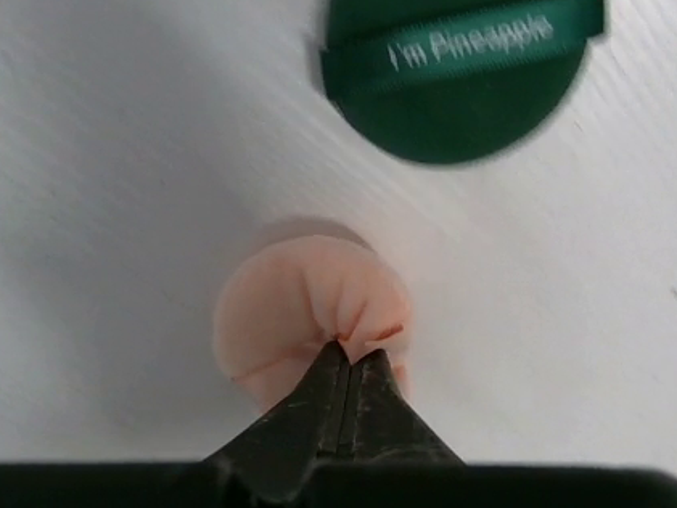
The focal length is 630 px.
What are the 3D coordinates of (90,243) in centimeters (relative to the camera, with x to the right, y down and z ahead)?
(-5.4, -0.2, 14.2)

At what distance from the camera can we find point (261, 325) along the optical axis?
5.95 inches

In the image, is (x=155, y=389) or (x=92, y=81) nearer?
(x=92, y=81)

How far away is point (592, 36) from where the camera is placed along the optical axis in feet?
0.382

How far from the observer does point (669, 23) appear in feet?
0.420

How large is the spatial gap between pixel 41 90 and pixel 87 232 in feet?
0.100

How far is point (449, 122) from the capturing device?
12.8 centimetres

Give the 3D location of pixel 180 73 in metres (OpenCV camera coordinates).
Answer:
(-0.030, -0.035, 0.127)

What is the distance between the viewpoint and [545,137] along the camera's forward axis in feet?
0.452

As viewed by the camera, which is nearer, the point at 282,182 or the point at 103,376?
the point at 282,182

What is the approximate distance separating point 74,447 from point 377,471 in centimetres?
15.8

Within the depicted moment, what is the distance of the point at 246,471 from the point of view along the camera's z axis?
7.4 centimetres

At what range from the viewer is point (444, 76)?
0.121 m

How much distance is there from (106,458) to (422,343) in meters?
0.091

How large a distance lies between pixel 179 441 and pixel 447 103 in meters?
0.112

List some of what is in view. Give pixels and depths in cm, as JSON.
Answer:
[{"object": "dark green disc", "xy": [459, 26], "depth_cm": 11.4}]

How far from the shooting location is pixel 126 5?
12.0cm
